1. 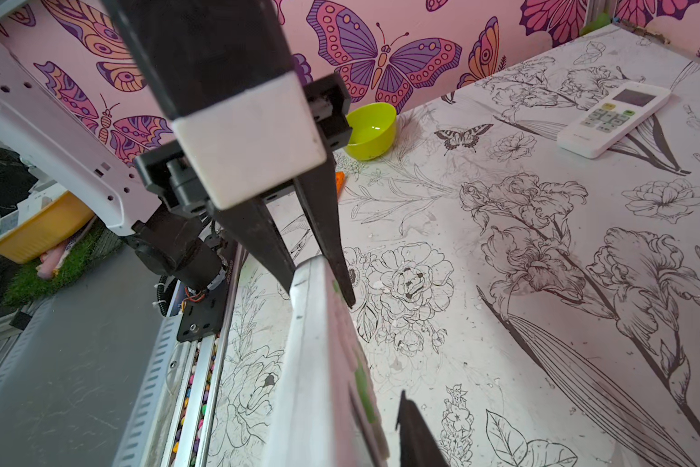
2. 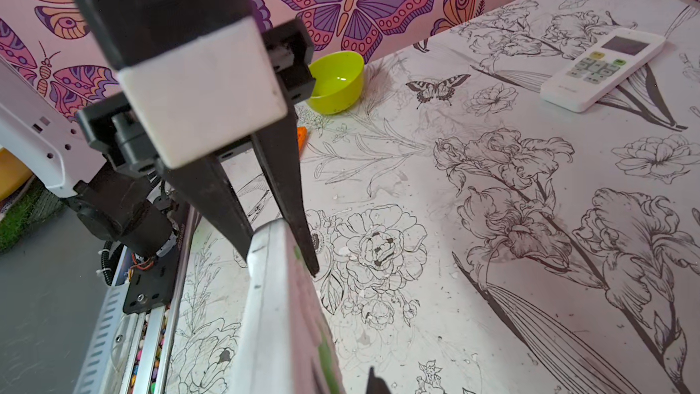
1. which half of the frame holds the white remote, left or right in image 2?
right
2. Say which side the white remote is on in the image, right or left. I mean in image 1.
right
